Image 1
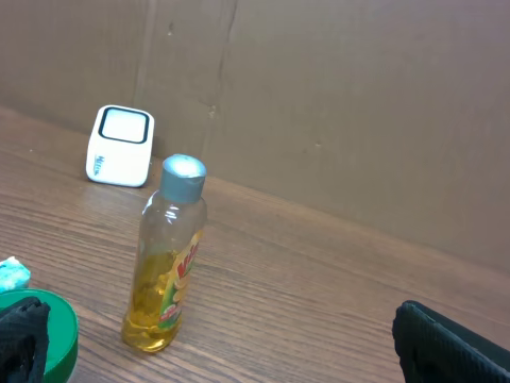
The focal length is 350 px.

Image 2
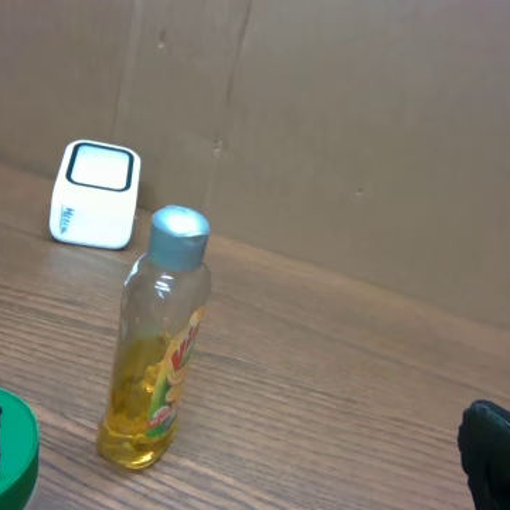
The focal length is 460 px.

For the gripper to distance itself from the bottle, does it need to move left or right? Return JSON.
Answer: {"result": "right"}
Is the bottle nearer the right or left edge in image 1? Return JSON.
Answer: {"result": "left"}
